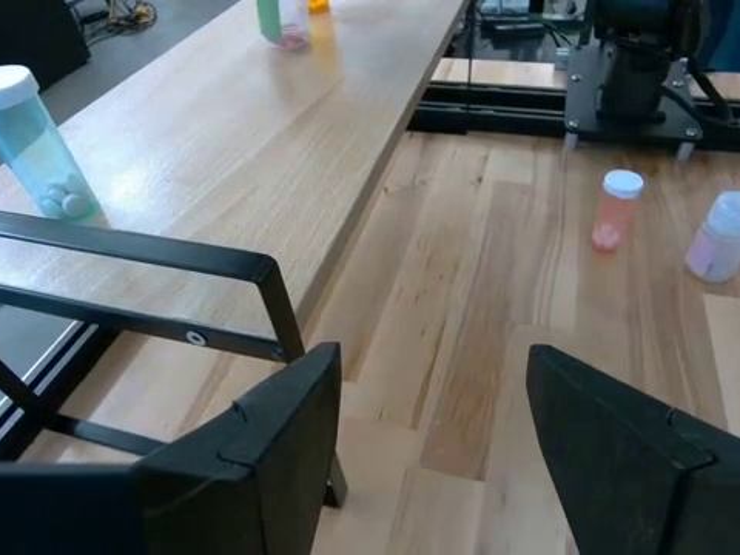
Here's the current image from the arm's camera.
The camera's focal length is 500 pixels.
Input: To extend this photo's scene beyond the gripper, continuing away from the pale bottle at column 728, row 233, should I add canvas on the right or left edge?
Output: left
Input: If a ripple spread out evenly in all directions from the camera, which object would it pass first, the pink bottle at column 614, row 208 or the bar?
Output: the bar
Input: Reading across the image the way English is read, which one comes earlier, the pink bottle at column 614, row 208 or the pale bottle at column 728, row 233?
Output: the pink bottle
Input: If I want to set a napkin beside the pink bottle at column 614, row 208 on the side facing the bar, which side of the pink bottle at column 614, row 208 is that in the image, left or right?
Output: left
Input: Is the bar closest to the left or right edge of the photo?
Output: left
